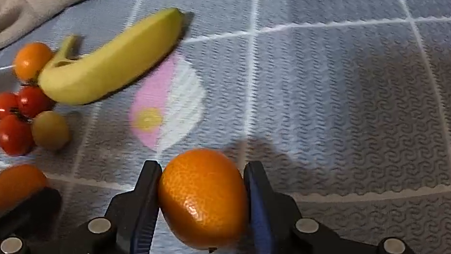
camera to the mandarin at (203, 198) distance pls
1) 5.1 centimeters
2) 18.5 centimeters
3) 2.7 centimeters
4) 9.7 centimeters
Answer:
4
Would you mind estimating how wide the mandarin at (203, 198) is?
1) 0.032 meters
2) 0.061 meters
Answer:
1
